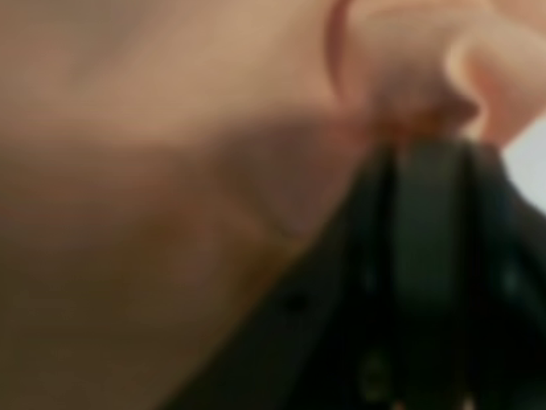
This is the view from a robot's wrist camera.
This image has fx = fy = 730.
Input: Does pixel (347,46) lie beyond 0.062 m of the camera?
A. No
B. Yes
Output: B.
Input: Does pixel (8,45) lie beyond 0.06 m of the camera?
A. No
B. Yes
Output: B.
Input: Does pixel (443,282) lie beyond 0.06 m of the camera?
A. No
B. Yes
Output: B.
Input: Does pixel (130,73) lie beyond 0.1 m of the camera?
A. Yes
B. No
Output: A.
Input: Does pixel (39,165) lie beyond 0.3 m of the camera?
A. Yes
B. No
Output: B.
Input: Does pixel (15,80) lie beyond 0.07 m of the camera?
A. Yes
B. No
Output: A.
